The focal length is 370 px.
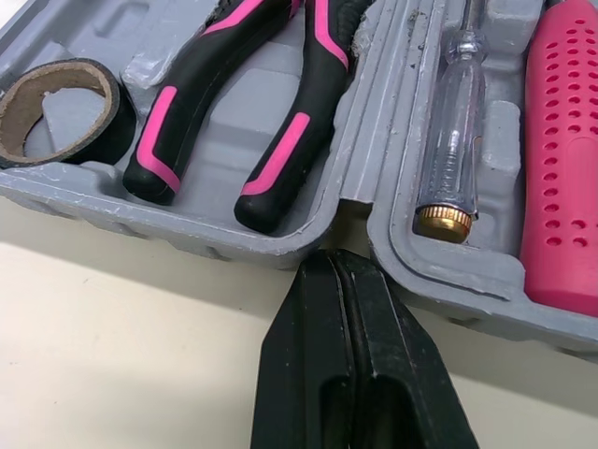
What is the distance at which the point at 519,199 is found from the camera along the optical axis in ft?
0.323

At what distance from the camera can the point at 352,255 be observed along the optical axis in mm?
89

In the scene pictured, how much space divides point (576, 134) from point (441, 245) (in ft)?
0.160

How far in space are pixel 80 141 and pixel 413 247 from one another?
0.304ft

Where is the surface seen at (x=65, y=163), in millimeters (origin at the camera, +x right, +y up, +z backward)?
(-64, 17, -100)

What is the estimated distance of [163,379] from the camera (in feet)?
0.297

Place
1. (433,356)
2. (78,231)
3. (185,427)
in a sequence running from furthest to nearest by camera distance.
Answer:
(78,231) → (185,427) → (433,356)

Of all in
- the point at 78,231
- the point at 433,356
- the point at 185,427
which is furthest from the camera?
the point at 78,231

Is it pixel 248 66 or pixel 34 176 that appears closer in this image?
pixel 34 176

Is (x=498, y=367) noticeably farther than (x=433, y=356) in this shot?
Yes

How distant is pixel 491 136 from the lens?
0.329ft

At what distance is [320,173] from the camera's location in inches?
3.85

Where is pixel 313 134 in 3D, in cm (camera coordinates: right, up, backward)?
(0.3, 2.3, -9.4)

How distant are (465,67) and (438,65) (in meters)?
0.012

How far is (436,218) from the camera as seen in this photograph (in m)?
0.086

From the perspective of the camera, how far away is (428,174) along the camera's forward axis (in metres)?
0.093

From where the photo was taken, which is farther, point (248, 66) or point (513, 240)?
point (248, 66)

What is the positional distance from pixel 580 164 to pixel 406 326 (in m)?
0.061

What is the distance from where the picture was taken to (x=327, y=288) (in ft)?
0.254

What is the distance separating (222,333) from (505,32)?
0.123 meters

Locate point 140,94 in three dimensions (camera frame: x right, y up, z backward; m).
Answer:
(-0.048, 0.039, -0.111)

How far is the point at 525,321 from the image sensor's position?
0.069m

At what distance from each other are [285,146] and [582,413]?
0.301 feet
